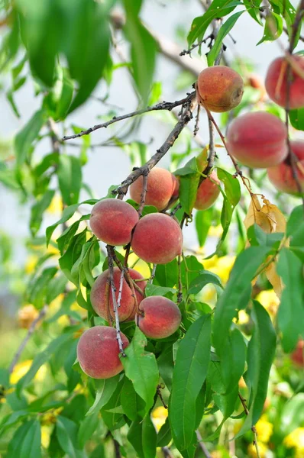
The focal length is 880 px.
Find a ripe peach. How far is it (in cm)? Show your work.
Pixel: (257, 140)
Opposite edges: (228, 131), (286, 147)
Size in pixels = sqrt((286 - 228)**2 + (147 - 131)**2) = 60 px
Real size ~ 5.8 cm
Distance from the camera = focal length * real size / size in pixels = 880 * 5.8 / 60 = 85.1 cm
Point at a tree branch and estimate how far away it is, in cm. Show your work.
Pixel: (128, 115)
Opposite edges: (61, 140), (188, 97)
Size in pixels = sqrt((188 - 61)**2 + (140 - 97)**2) = 134 px
Real size ~ 15.9 cm
Distance from the camera = focal length * real size / size in pixels = 880 * 15.9 / 134 = 104.4 cm
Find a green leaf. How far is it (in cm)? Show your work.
Pixel: (189, 381)
Opposite edges: (178, 448), (201, 317)
Size in pixels = sqrt((201 - 178)**2 + (448 - 317)**2) = 133 px
Real size ~ 13.5 cm
Distance from the camera = focal length * real size / size in pixels = 880 * 13.5 / 133 = 89.3 cm
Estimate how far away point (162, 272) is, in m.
1.084
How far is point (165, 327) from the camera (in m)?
0.927
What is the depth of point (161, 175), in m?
1.064
